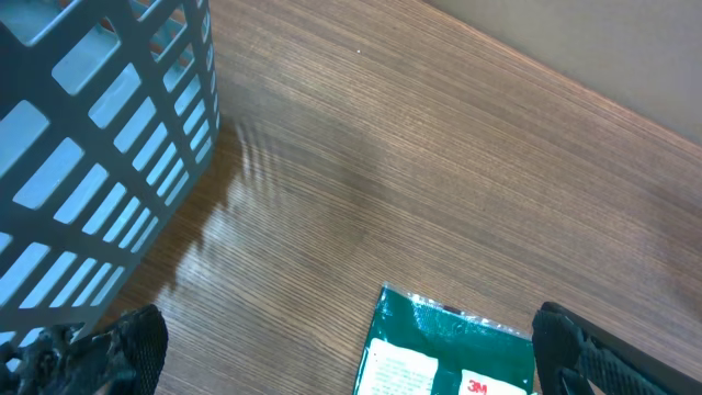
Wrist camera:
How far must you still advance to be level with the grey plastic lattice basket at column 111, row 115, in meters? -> Roughly 0.073 m
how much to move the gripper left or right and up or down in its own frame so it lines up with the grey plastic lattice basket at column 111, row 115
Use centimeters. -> Left 9.8 cm, up 3.9 cm
